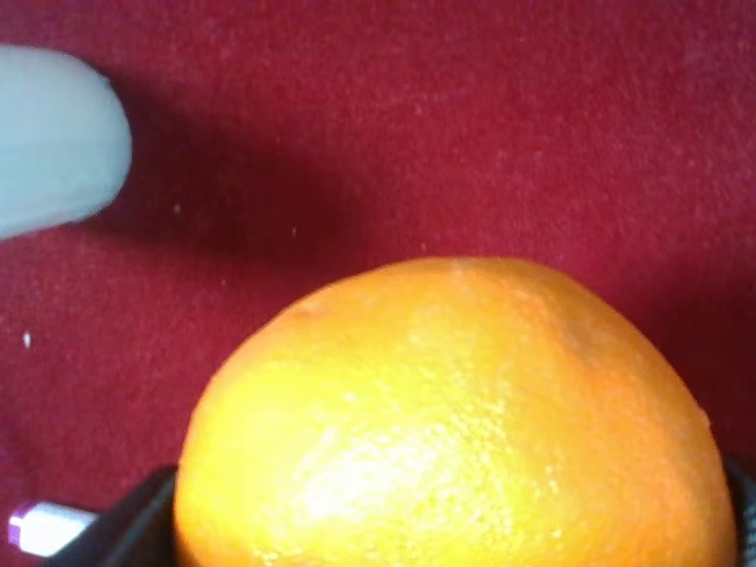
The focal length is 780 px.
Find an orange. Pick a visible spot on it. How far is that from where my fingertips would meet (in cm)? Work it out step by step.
Where the fingertips would meet: at (445, 520), depth ≈ 12.0 cm
Orange: at (448, 443), depth ≈ 8.5 cm
Forward = object depth − fingertip depth = 8.5 − 12.0 = -3.5 cm
Right of the fingertips ≈ -0.1 cm
Down from the fingertips ≈ -1.7 cm
Straight-line distance = √(forward² + right² + down²) = √((-3.5)² + (-0.1)² + (-1.7)²) = 3.9 cm
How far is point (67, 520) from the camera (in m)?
0.26
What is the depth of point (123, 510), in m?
0.10
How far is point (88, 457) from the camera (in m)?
0.26
